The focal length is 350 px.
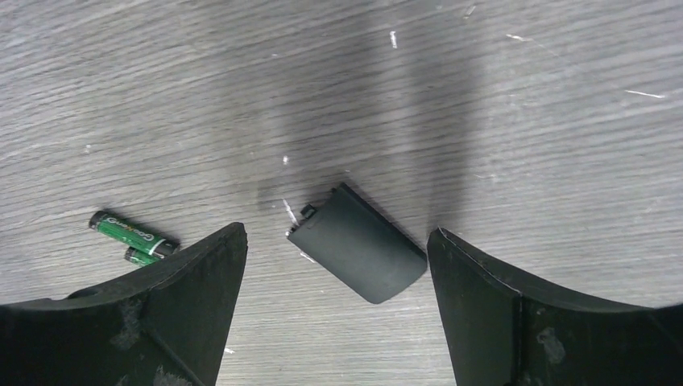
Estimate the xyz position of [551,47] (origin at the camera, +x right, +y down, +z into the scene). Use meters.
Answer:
(0.069, -0.049, 0.114)

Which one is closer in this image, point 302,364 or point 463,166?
point 463,166

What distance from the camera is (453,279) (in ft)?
0.38

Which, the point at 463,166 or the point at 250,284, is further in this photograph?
the point at 250,284

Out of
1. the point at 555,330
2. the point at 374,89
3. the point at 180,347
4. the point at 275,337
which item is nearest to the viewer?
the point at 555,330

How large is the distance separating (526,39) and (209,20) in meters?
0.11

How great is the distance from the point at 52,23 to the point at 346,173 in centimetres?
12.9

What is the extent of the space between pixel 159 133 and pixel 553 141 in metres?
0.16

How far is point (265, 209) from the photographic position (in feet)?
0.53

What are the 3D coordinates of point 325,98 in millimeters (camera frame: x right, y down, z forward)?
(-7, -37, 133)

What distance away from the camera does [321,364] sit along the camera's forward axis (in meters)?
0.21

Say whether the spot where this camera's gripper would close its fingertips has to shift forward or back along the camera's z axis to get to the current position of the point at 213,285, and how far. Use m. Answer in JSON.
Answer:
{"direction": "back", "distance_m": 0.038}

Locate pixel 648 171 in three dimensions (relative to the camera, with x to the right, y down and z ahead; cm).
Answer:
(11.4, -0.8, 12.9)

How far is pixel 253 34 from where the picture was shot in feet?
0.41

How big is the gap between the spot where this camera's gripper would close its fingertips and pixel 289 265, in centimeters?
3.9

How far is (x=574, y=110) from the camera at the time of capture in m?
0.12

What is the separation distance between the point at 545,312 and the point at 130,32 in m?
0.16

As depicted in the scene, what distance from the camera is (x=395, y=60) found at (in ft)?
0.40

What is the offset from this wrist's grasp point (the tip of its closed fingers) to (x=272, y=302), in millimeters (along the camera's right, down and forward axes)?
(-35, 42, 39)

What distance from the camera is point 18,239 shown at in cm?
19.3

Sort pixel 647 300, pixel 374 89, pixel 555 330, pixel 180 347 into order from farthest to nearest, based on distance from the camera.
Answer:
pixel 647 300, pixel 374 89, pixel 180 347, pixel 555 330

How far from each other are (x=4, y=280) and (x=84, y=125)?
0.455ft

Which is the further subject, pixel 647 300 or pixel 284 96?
pixel 647 300

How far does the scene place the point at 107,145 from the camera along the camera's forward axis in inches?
6.17

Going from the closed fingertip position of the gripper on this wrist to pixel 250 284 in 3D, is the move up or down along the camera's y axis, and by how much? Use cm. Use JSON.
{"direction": "down", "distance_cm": 3.1}

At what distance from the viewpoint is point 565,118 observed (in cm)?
12.4

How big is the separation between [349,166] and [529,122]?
0.07 metres
